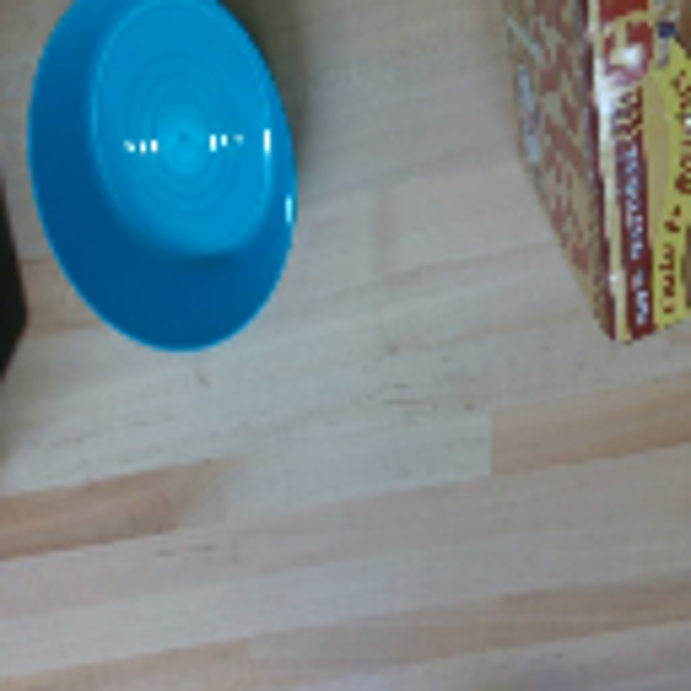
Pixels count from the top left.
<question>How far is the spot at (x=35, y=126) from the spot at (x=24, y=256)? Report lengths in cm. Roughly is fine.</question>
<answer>7cm</answer>
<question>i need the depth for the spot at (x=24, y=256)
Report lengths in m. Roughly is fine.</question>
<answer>0.39m</answer>
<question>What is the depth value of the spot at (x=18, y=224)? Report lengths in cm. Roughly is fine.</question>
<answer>40cm</answer>
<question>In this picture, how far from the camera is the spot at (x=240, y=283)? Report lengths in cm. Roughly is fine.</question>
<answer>37cm</answer>
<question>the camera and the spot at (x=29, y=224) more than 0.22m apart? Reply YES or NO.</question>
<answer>YES</answer>
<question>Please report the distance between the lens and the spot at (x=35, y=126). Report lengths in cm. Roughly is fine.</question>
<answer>35cm</answer>
